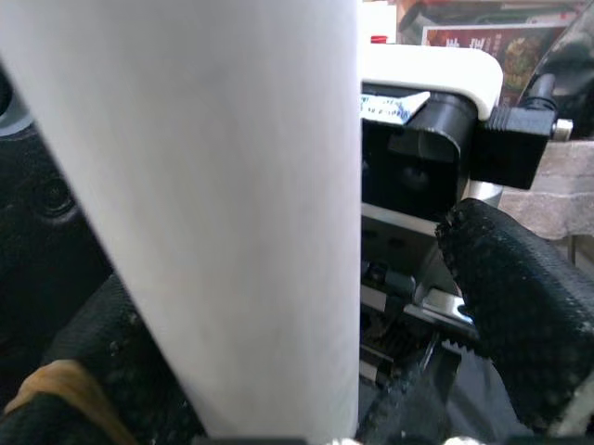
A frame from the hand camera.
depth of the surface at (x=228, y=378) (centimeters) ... 6.1
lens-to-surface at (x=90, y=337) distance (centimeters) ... 6.1
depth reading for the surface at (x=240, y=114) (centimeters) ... 4.6
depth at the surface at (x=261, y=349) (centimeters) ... 5.9
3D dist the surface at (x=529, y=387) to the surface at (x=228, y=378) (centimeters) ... 5.0
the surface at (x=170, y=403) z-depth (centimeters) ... 6.5
